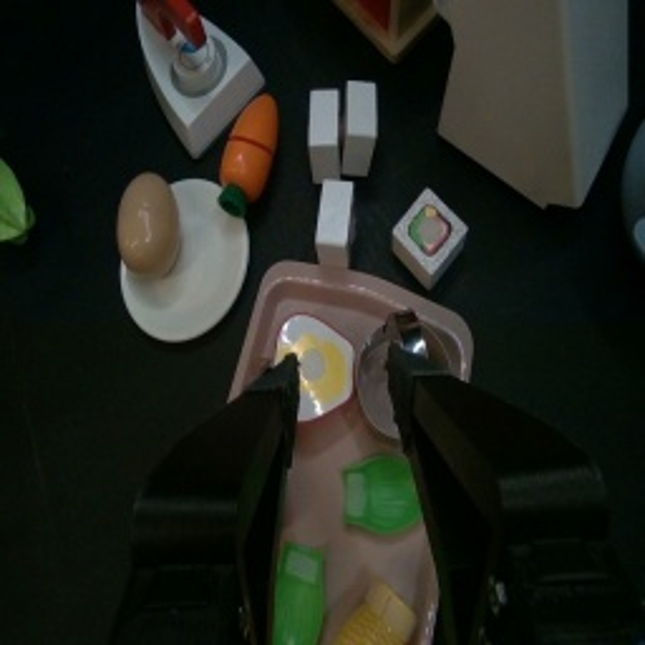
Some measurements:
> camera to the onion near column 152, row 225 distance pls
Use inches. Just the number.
9.6
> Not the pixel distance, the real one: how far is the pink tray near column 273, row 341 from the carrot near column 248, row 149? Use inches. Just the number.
3.8
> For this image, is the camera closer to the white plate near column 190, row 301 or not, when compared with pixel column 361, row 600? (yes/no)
No.
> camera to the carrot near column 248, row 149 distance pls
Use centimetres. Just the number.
26.0
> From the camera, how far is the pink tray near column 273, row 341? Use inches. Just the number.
10.3
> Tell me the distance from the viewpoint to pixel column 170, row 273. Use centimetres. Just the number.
27.2
